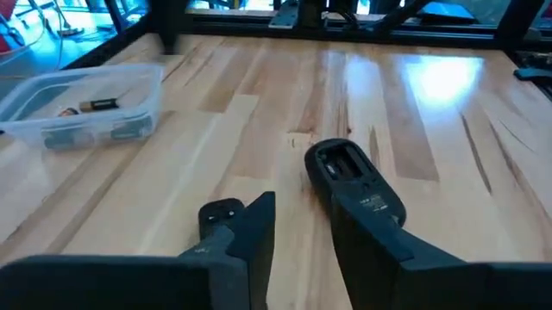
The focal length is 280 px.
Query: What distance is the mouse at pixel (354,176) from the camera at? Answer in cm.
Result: 26.4 centimetres
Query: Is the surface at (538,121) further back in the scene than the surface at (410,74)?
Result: no
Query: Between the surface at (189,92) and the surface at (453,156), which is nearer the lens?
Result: the surface at (453,156)
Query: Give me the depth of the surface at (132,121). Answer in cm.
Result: 33.4 centimetres
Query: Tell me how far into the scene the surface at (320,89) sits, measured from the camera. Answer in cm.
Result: 42.8 centimetres
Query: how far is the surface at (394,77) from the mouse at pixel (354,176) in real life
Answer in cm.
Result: 26.5 centimetres
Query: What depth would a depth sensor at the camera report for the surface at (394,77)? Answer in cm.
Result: 45.0 centimetres
